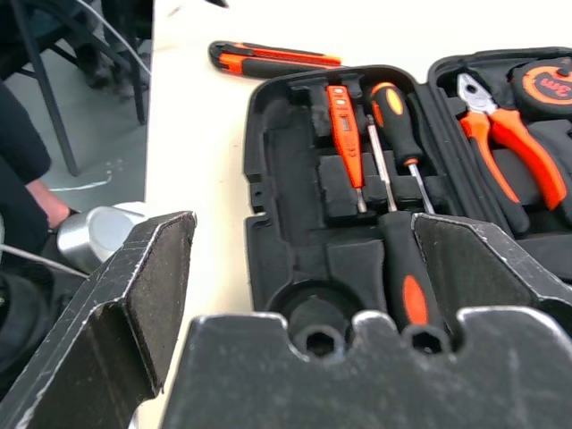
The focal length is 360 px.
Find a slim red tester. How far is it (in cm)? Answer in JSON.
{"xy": [342, 125], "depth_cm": 27.5}
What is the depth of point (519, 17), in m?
0.385
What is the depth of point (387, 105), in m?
0.281
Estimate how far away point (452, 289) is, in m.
0.084
